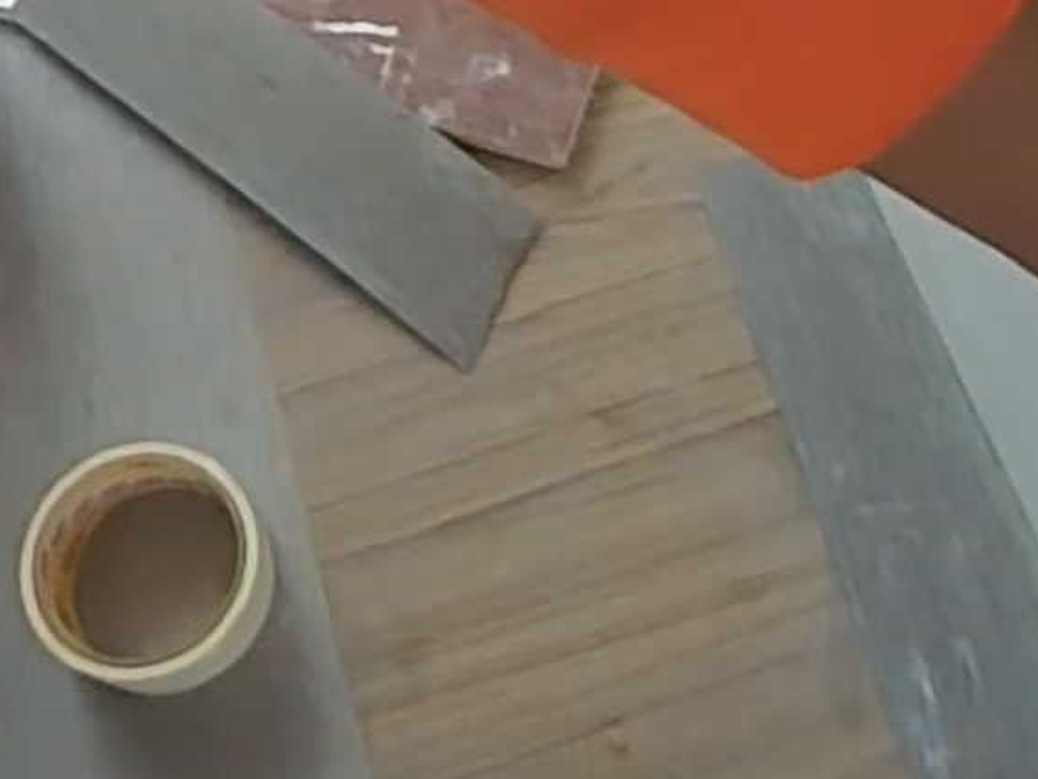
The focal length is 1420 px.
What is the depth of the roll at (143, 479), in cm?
57.2
